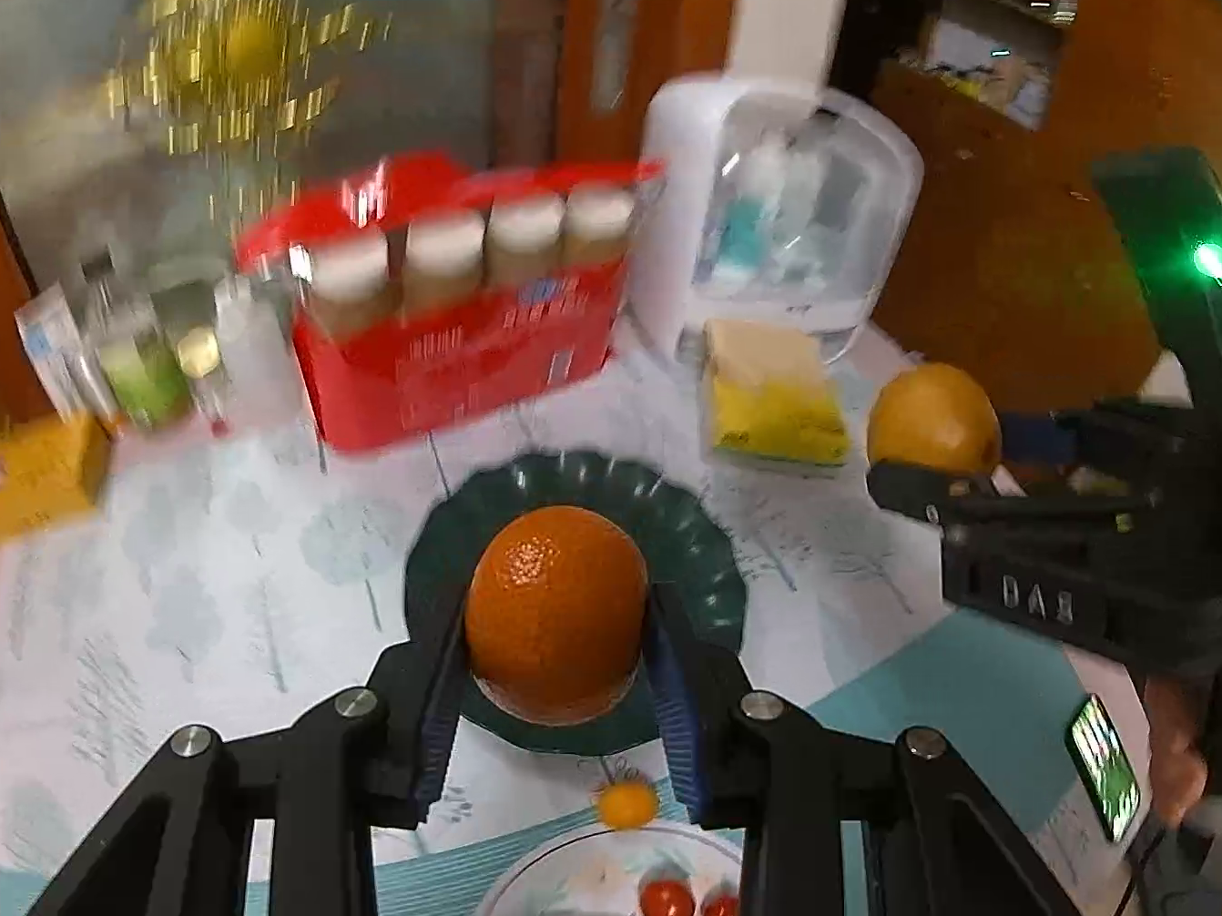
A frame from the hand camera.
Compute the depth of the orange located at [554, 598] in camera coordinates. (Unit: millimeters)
100 millimeters
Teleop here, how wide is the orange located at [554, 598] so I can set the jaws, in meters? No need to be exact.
0.03 meters
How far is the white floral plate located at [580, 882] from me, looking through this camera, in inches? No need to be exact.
10 inches
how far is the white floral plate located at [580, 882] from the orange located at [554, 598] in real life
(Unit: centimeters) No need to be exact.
28 centimeters
